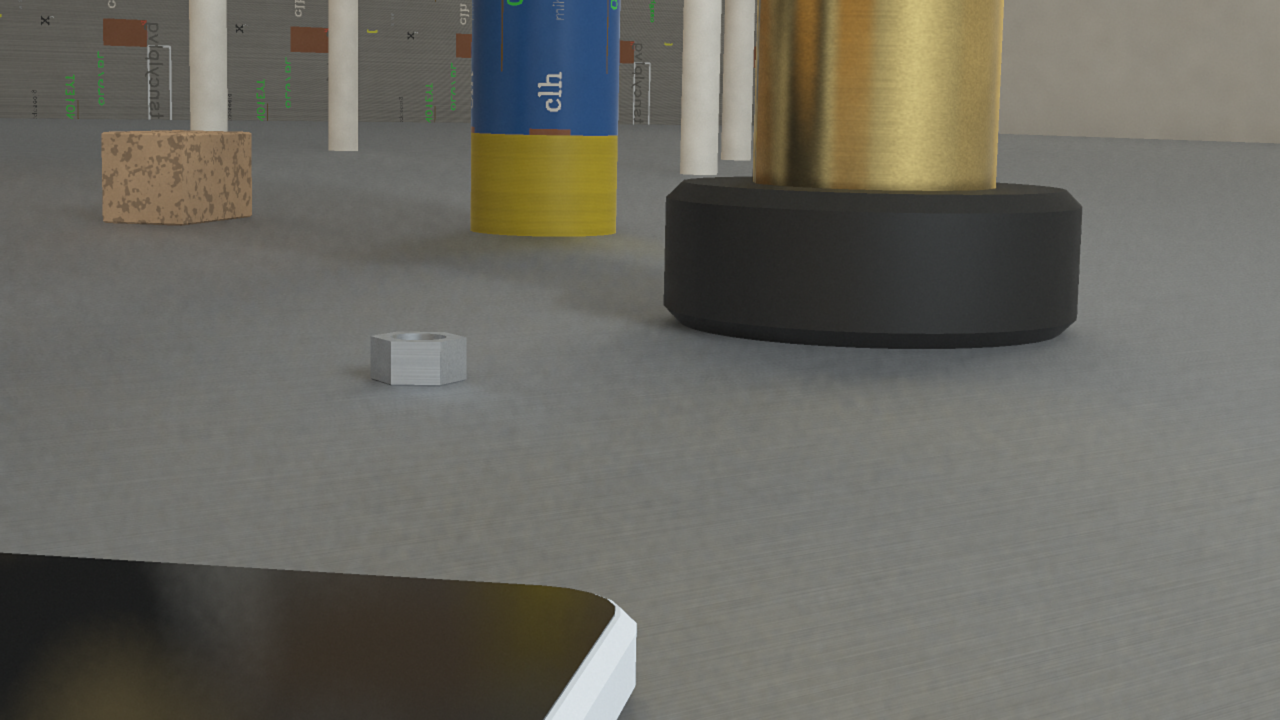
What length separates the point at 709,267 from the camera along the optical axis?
1.491ft

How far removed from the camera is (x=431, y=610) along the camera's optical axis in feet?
0.58

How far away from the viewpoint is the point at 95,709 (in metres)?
0.15

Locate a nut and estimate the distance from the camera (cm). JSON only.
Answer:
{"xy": [418, 358], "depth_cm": 36.8}

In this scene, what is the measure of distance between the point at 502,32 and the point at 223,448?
486mm

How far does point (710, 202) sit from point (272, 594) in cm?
28.2

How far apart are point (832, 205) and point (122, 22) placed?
3262 millimetres

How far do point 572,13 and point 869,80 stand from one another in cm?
33.0

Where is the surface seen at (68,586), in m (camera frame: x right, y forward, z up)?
(-0.054, 0.183, -0.021)

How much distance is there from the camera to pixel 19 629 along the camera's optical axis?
16.8 cm

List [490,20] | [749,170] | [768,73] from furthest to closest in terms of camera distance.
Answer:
1. [749,170]
2. [490,20]
3. [768,73]

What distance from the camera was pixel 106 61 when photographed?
348.5cm

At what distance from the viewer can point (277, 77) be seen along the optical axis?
369.6cm

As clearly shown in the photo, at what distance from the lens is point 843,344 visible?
1.445 feet

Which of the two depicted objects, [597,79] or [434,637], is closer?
[434,637]

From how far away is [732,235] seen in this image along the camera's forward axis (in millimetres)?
448

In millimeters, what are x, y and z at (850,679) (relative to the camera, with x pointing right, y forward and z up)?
(20, 187, -31)

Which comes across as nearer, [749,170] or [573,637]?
[573,637]
